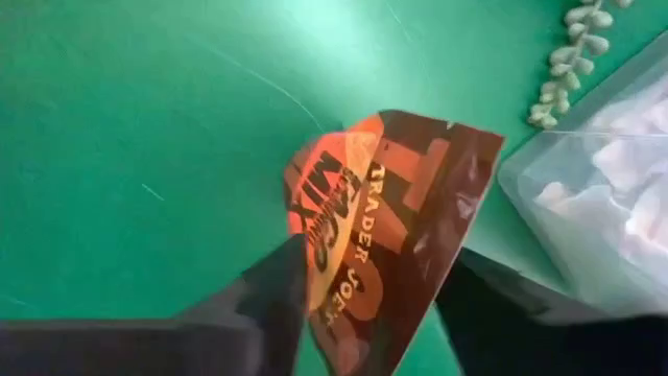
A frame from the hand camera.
### Say how far the orange-brown crinkly packet seen at [388, 224] is from the spot at [106, 309]. Report lengths in metres. Roughly is fine.
0.19 meters

### What's the spatial distance between the spot at [499, 110] and the spot at [247, 200] in metres? Roughly is fine.
0.14 meters

### What distance separates the orange-brown crinkly packet seen at [388, 224] from the camera in metres? Roughly is fine.
0.08 meters

### At what distance from the camera does the spot at [247, 200] appear in metres? Roughly is fine.
0.18 meters

